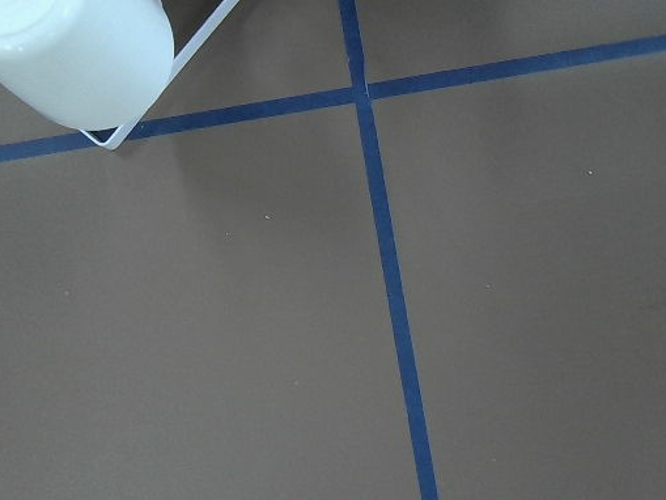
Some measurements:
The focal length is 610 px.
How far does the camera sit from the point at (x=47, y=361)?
Around 36 centimetres.
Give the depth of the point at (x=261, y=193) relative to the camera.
It's roughly 36 centimetres from the lens.
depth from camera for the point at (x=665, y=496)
Roughly 36 centimetres.
